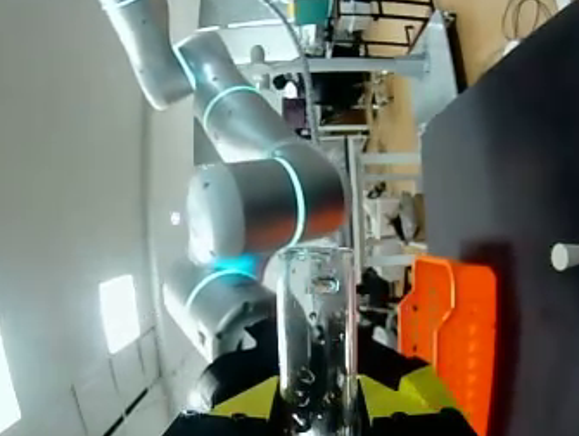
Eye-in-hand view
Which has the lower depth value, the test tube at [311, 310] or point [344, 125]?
The test tube at [311, 310].
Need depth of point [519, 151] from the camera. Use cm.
32.6 cm.
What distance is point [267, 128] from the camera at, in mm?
458 mm.
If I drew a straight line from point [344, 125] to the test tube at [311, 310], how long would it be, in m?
4.977 m.
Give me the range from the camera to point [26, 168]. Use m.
1.859 m.
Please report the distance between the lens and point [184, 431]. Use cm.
8.0 cm.
